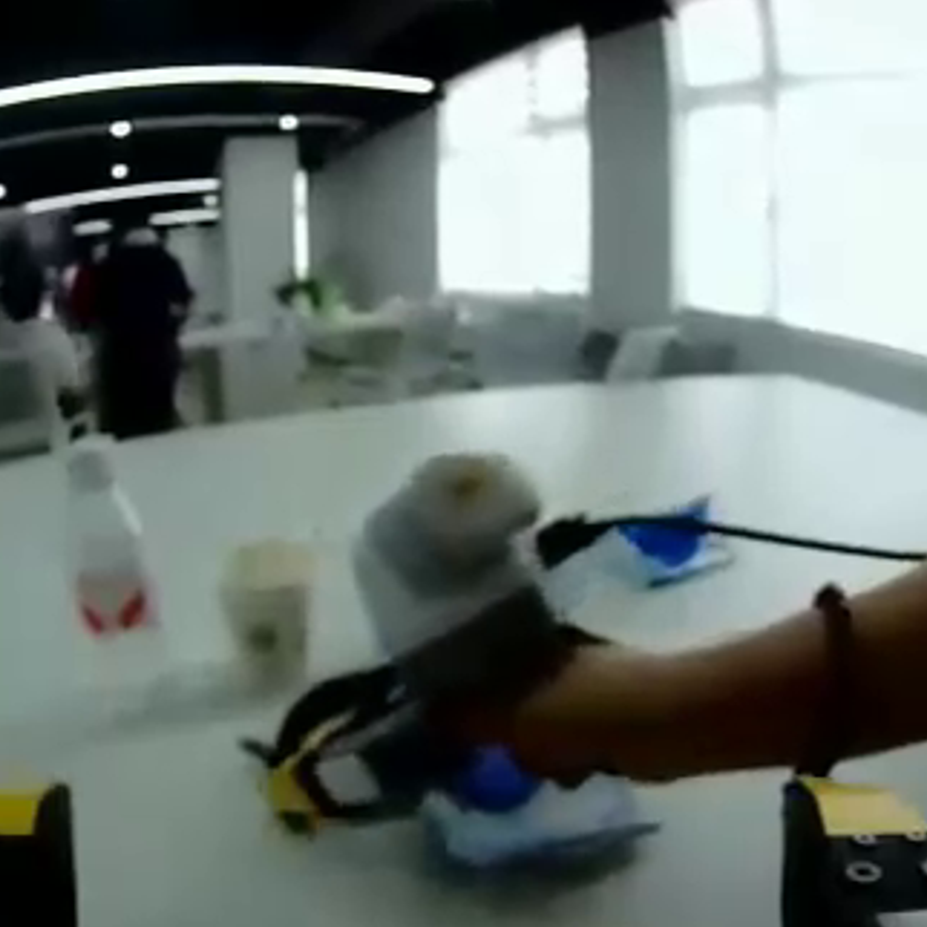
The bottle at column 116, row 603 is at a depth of 33.0 cm.
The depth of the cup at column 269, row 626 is 36.9 cm.
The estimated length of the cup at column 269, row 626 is 9.6 cm.
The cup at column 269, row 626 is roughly 5.3 cm across.
